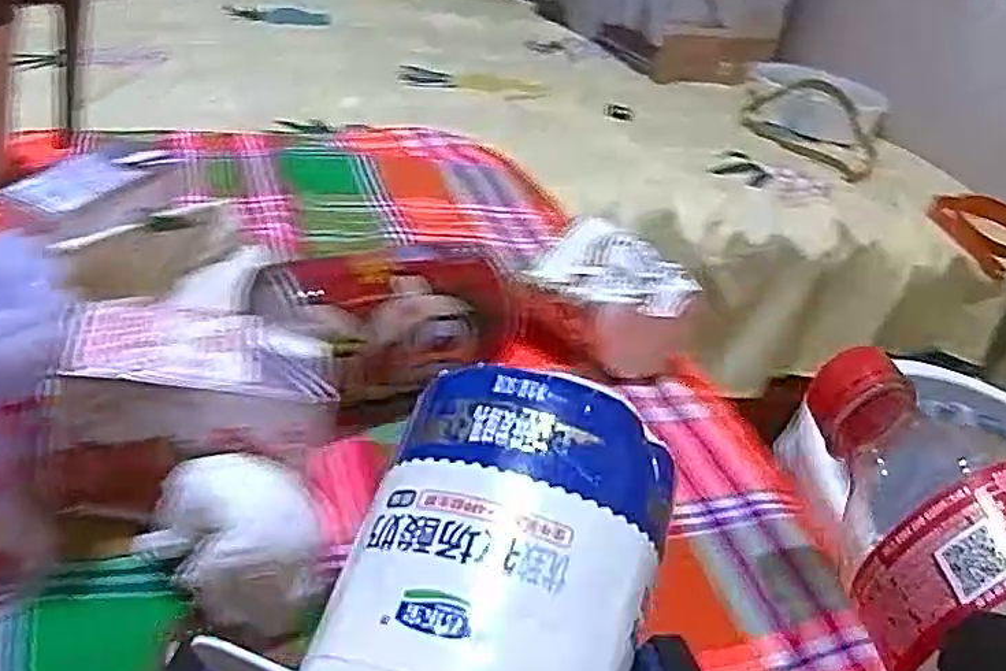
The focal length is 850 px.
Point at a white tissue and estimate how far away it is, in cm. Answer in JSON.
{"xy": [245, 515], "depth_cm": 19.5}
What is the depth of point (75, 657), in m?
0.19
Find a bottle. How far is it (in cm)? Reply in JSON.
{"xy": [953, 527], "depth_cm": 16.0}
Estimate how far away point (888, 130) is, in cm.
119.2
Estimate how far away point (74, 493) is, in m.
0.22
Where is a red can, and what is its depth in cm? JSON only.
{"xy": [405, 317], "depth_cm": 26.8}
